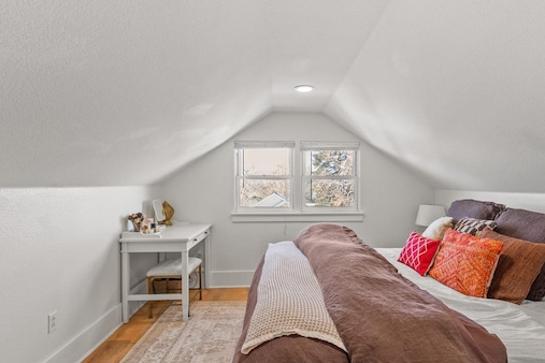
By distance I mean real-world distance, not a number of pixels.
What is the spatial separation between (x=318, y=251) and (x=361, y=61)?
4.21ft

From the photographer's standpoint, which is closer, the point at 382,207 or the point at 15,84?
the point at 15,84

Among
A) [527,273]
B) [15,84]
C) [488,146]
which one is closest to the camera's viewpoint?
[15,84]

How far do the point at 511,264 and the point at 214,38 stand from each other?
6.24ft

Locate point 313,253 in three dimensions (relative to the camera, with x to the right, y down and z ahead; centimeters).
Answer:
(25, 44, 214)

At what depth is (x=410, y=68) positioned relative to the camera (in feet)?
6.65

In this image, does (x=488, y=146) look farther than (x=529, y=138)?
Yes

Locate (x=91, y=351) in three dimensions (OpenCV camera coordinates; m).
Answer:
(-1.30, 1.24, 2.67)

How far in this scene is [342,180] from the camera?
440 centimetres

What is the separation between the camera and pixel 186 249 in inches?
126

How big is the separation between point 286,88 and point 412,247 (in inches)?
67.7

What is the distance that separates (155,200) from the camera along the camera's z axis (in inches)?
153

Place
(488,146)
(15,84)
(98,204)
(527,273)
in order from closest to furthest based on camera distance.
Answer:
(15,84) < (527,273) < (488,146) < (98,204)

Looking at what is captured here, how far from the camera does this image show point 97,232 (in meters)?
2.85

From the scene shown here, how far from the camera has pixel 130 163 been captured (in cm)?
273

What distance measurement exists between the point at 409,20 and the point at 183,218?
3.29 meters

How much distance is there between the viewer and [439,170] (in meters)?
3.40

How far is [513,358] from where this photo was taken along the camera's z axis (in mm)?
1288

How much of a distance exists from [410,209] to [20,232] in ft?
12.3

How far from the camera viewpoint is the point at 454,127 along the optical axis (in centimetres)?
235

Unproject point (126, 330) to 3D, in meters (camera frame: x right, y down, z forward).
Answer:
(-1.22, 1.25, 3.06)

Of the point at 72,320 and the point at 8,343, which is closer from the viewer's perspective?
the point at 8,343

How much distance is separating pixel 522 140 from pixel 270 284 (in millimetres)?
1656
